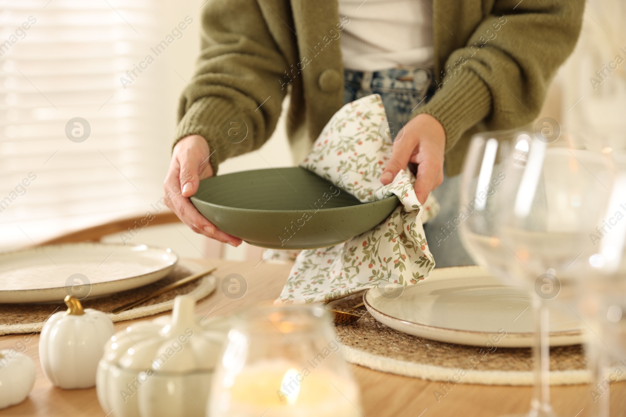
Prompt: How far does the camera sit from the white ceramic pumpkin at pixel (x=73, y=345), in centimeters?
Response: about 85.4 centimeters

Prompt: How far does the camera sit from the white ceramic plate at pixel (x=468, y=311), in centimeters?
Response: about 98.3 centimeters

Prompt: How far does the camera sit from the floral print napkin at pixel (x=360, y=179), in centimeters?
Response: about 114.3 centimeters

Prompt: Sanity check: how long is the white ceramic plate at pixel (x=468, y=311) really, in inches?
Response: about 9.6 inches

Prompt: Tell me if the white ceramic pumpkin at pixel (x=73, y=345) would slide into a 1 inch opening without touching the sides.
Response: nope

